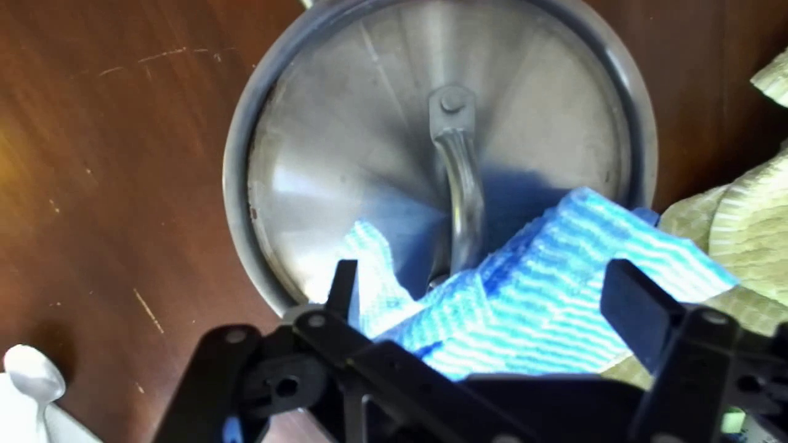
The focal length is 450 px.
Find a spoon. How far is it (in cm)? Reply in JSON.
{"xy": [36, 377], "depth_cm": 30.1}
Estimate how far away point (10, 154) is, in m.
0.26
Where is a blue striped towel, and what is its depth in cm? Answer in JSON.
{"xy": [542, 301], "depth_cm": 16.3}
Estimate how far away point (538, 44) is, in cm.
17.9
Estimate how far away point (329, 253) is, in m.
0.21
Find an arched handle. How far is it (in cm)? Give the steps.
Position in the image: (463, 184)
Edge pixels: (450, 84), (465, 268)
Size in pixels = √((465 - 450)² + (268 - 84)²) = 185 px
Actual size ≈ 7.2 cm
Distance = focal length · actual size / size in pixels = 450 · 7.2 / 185 = 17.5 cm
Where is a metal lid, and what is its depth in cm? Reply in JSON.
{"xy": [345, 117], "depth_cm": 18.5}
